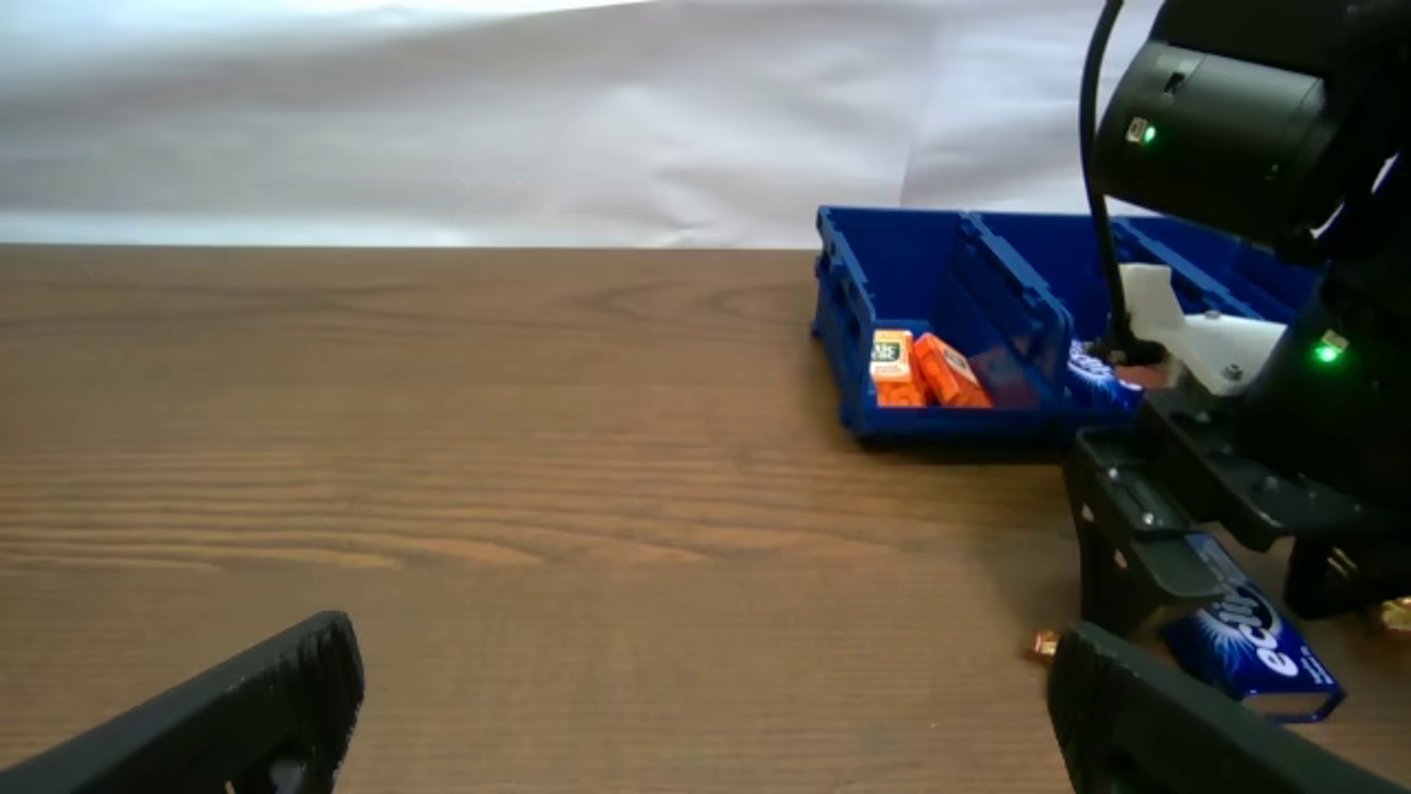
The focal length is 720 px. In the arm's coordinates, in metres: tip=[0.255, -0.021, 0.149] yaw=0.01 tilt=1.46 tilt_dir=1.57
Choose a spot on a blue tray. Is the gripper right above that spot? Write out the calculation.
Blue tray: pixel (977, 276)
Where the gripper would land: below the image
Gap right in the image ≈ 0.156 m
Gap up in the image ≈ 0.350 m
Image right, in the arm's axes = (cos(yaw), sin(yaw)) = (cos(0.01), sin(0.01)) = (1.000, 0.010)
Image up, in the arm's axes = (-sin(yaw), cos(yaw)) = (-0.010, 1.000)
Move = gap right · image right + gap up · image up = 0.156 · (1.000, 0.010) + 0.350 · (-0.010, 1.000) = (0.152, 0.352) m
Goal = tip + move = (0.255, -0.021) + (0.152, 0.352) = (0.407, 0.331) m
Length of the move = √(0.152² + 0.352²) = 0.383 m
Lined up (within 0.02 m)? 0.383 ≥ 0.02, so no
